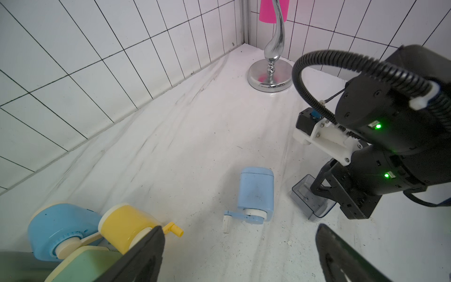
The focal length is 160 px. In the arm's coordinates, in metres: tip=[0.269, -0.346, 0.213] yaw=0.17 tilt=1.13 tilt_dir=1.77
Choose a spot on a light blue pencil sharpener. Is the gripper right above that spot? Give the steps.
Light blue pencil sharpener: at (255, 190)
Going straight down, the gripper lands at: (242, 257)
Error right in the picture ≈ 0.024 m
Error up in the picture ≈ 0.069 m
Picture right, in the arm's axes = (cos(yaw), sin(yaw)) = (cos(0.17), sin(0.17)) = (0.986, 0.169)
Picture up, in the arm's axes = (-sin(yaw), cos(yaw)) = (-0.169, 0.986)
Move = error right · picture right + error up · picture up = 0.024 · (0.986, 0.169) + 0.069 · (-0.169, 0.986) = (0.012, 0.072) m
New position = tip + move = (0.269, -0.346) + (0.012, 0.072) = (0.281, -0.274) m
Length of the move = √(0.012² + 0.072²) = 0.073 m
Lined up (within 0.02 m)? 0.073 ≥ 0.02, so no
